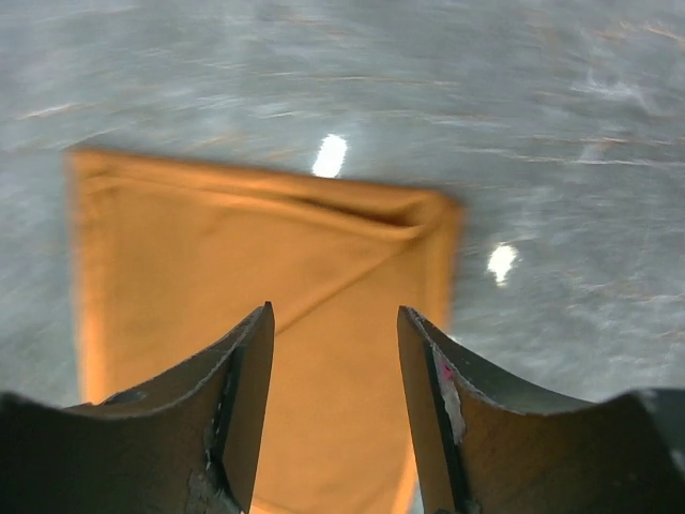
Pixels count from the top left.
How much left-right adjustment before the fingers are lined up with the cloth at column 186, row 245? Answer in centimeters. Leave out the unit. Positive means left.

9.4

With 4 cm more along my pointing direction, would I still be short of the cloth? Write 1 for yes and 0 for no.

1

